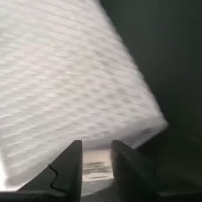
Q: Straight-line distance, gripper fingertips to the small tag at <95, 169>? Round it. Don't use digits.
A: four centimetres
